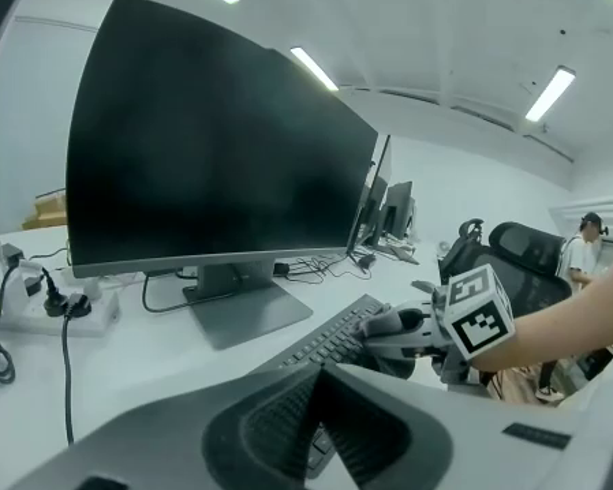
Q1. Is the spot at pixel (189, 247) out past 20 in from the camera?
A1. Nope.

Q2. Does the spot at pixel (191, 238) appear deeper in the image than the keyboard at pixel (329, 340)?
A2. Nope.

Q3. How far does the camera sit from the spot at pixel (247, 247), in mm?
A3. 334

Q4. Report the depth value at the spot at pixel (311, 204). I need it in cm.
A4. 40.3

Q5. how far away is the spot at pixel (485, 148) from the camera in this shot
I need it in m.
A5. 2.827

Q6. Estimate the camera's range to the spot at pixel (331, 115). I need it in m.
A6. 0.352

